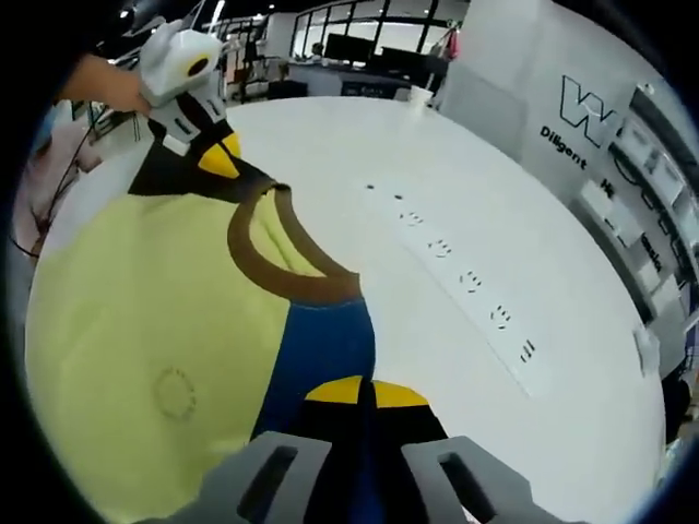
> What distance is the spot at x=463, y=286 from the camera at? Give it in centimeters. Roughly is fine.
18
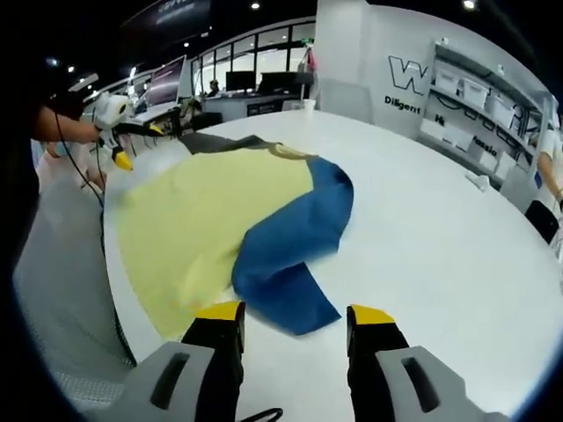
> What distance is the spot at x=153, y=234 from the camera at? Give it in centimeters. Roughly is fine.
22
